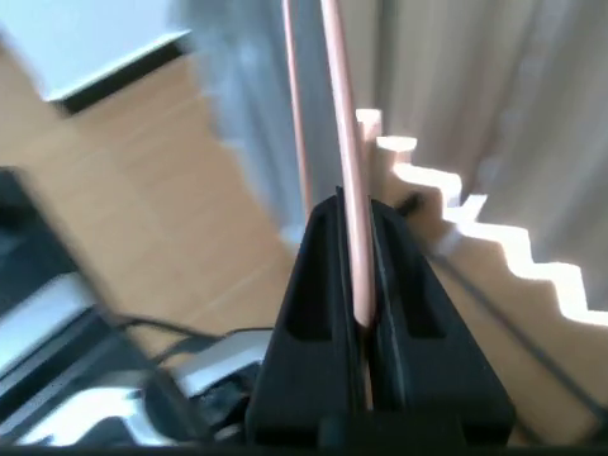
(1) What depth does the camera see pixel (108, 343) at?
Solution: 16 in.
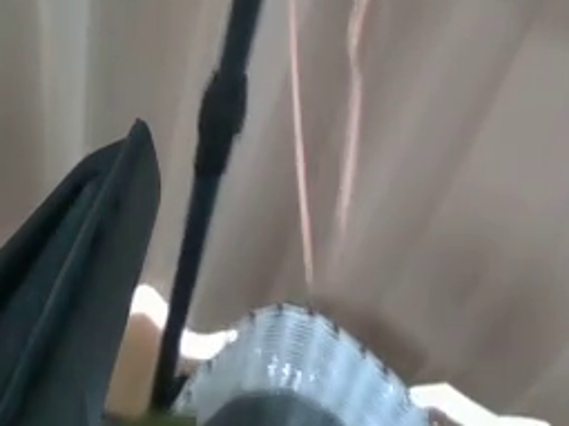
(2) What depth does the camera see pixel (434, 68) at?
Solution: 32 in.
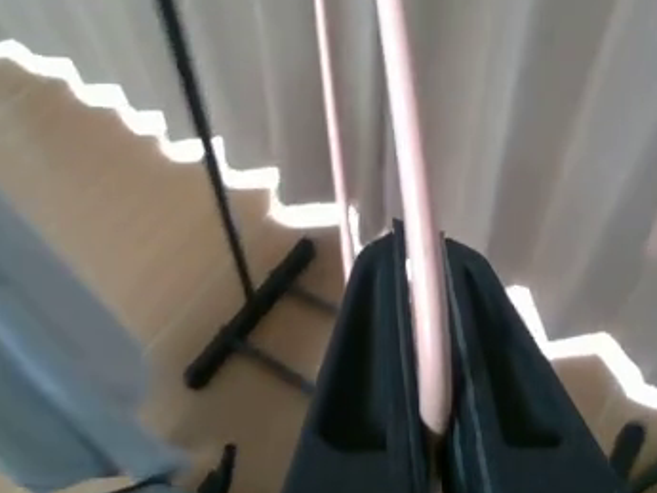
(3) What depth does the camera see pixel (299, 345) at?
Solution: 46 in.
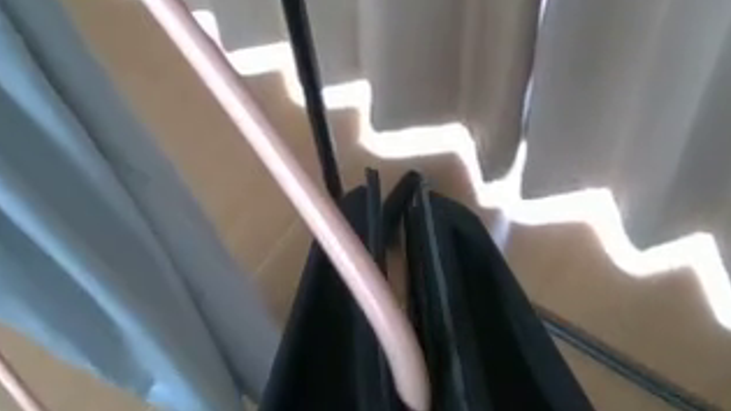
(4) What depth does the camera see pixel (476, 24) at?
Solution: 38 in.
